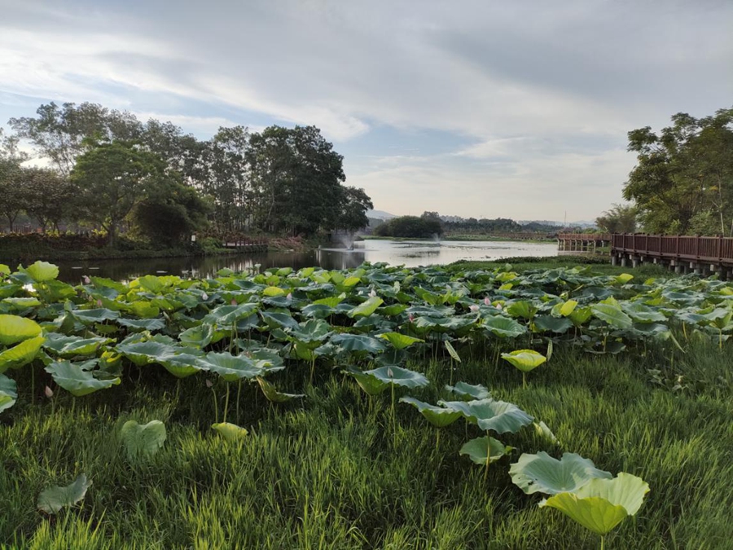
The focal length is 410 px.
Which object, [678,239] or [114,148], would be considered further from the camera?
[114,148]

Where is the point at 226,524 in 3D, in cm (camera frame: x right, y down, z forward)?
(-39, 70, 116)

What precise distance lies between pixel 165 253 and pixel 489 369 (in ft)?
82.8

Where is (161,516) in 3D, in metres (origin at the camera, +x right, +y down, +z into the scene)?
(-0.61, 0.72, 1.24)

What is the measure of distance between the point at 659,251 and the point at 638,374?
16506mm

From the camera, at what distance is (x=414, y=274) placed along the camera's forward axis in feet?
18.4

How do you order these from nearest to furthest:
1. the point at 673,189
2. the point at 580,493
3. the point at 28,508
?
the point at 580,493 → the point at 28,508 → the point at 673,189

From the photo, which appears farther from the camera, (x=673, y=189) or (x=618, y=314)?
(x=673, y=189)

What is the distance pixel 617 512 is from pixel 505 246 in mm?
56588

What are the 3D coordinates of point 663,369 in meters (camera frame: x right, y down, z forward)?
(1.91, 0.61, 2.65)

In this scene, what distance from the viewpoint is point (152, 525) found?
1.20 meters

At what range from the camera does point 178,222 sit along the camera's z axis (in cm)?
2572

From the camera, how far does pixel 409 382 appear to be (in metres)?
1.65

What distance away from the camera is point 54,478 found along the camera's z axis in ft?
4.39

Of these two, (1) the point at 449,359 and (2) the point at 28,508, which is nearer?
(2) the point at 28,508

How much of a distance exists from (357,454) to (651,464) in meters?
1.04

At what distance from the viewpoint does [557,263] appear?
15.3 metres

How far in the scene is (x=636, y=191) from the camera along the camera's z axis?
2536 centimetres

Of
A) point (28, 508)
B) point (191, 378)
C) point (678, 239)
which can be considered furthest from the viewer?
point (678, 239)

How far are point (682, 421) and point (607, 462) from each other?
2.06ft

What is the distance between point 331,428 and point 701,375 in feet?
7.52

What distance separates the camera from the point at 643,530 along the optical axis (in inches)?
47.7

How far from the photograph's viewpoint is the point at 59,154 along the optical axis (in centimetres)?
3378
